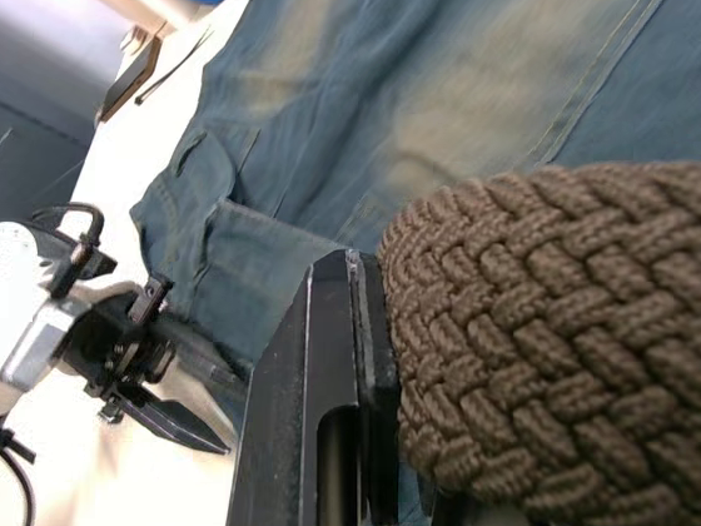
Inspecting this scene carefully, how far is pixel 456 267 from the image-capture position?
0.062m

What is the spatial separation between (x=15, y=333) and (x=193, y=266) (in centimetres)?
17.8

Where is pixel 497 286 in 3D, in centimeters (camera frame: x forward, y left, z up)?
(5.9, -1.8, -0.3)

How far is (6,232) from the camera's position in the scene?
27.1 centimetres

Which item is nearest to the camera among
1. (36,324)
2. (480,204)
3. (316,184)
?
(480,204)

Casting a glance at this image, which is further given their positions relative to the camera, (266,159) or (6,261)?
(266,159)

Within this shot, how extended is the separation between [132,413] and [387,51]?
0.283 m

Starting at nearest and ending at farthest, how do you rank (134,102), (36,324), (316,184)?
(36,324) < (316,184) < (134,102)

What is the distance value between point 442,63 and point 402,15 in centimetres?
6.3

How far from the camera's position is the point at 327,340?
66mm

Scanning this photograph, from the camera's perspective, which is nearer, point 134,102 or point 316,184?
point 316,184

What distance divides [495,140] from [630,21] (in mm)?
81

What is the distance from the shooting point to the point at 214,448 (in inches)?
10.92

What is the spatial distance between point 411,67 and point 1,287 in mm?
270

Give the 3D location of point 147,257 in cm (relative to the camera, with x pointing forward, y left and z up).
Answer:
(48.5, 20.1, 0.6)

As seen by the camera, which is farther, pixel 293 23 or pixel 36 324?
pixel 293 23

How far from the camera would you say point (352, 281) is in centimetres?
7.5

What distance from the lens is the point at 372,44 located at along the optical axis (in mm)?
352

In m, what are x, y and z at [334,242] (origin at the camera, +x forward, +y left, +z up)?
(0.311, 0.010, 0.013)

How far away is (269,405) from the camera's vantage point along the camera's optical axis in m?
0.065

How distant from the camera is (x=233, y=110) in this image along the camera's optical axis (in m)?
0.484

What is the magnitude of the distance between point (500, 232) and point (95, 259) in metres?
0.283

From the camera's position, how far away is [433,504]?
61mm
